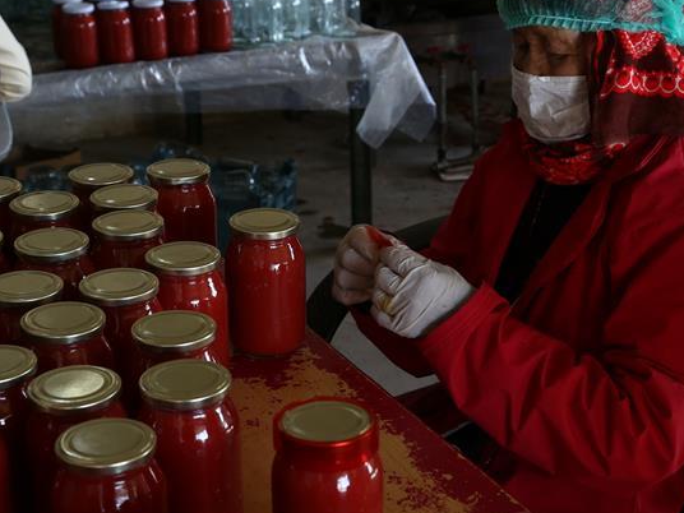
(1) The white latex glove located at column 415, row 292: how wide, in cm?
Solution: 10.3 centimeters.
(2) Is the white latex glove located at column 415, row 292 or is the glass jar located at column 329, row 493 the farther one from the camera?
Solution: The white latex glove.
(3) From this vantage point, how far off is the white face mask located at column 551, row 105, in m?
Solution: 1.917 meters.
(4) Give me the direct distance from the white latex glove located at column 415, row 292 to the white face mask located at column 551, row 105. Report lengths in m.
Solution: 0.272 meters.
